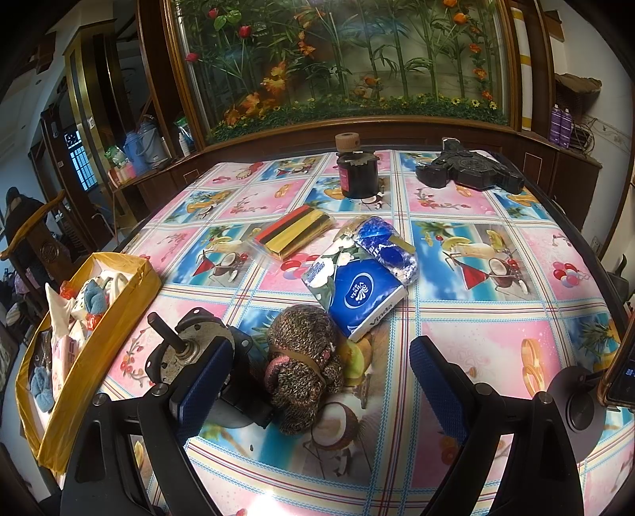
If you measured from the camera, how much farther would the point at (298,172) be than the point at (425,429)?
It's 34 cm farther away.

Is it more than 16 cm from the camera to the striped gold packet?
yes

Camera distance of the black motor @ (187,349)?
The camera is 12 cm from the black motor @ (187,349).

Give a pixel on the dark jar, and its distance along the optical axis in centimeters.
(356,171), 30 cm

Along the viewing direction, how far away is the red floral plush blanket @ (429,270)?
I'd need a view that shows the red floral plush blanket, and this one doesn't.

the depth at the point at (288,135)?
Around 110 cm.

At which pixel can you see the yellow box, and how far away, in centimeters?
(134,276), 22 cm

